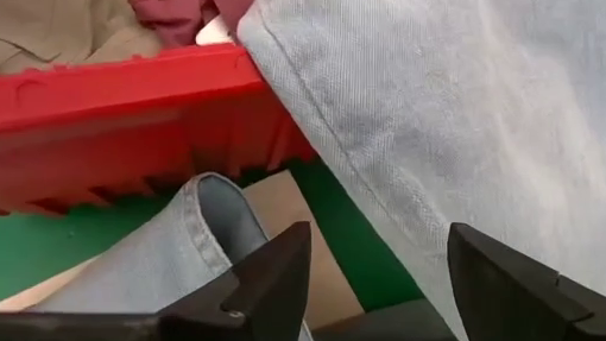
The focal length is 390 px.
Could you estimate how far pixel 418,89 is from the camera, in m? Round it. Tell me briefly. Approximately 0.14 metres.
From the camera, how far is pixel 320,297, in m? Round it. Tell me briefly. The camera is 0.33 metres from pixel 320,297.
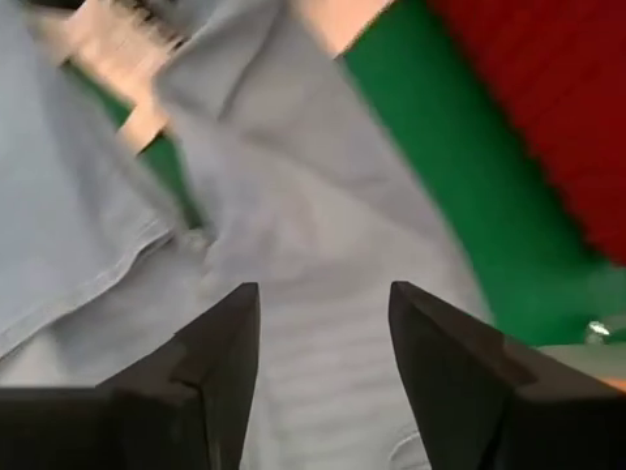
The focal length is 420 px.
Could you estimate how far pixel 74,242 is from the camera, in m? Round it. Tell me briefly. Approximately 0.31 metres.
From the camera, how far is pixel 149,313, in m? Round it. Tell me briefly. The camera is 0.32 metres from pixel 149,313.
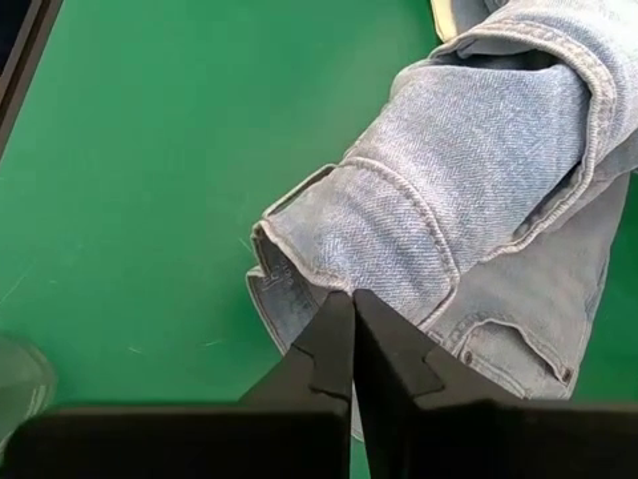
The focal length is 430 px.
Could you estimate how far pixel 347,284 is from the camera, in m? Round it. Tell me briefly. Approximately 0.15 metres.
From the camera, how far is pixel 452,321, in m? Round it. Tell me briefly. The camera is 0.32 metres from pixel 452,321.
